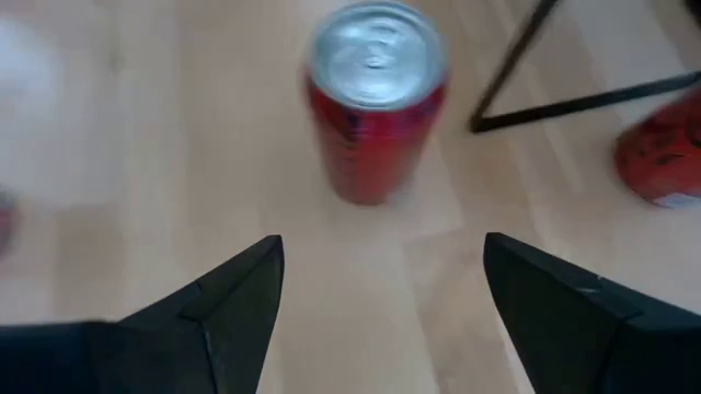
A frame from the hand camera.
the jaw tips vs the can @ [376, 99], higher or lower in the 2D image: Lower.
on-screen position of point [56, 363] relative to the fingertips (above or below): Below.
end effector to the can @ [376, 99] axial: 4.7 cm.
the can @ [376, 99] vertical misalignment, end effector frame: Up: 4.3 cm.
